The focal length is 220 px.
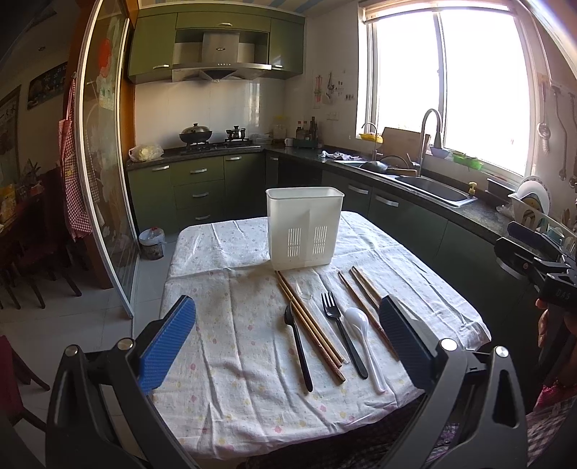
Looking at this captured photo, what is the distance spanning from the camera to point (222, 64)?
4.863ft

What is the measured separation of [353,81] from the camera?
1.483 metres

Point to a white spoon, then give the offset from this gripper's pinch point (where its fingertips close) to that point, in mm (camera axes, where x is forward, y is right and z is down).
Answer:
(357, 321), offset (194, 113, 100)

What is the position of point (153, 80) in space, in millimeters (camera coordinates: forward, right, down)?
(1514, -1341, -1568)

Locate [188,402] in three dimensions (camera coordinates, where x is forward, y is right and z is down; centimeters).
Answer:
(19.7, -12.2, 20.5)

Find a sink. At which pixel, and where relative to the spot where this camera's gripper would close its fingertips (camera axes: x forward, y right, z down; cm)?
(436, 188), offset (88.0, 83.6, -30.4)

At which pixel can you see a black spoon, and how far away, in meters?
[298, 348], 0.285 meters

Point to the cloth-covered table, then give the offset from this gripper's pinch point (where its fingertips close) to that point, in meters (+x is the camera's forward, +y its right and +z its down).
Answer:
(224,346), offset (0.155, -0.091, 0.125)

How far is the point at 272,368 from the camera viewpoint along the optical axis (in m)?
0.259

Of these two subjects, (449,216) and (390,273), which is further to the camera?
(449,216)

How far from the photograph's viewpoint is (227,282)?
416 mm

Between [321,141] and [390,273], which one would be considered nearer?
[390,273]

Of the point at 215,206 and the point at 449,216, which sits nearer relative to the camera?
the point at 449,216

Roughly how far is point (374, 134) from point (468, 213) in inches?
44.38

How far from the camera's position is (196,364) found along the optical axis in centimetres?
25.2

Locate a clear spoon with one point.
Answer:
[304, 289]

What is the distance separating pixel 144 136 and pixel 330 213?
7.542ft

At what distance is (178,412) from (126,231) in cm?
165.4

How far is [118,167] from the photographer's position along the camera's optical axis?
1.283 metres

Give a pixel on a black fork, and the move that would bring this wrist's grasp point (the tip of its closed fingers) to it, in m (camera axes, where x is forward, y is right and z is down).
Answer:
(343, 332), offset (0.180, 0.087, 0.112)

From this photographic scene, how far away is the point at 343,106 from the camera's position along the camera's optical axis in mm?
1675

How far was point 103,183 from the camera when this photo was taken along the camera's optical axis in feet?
3.190

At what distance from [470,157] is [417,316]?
1141 millimetres
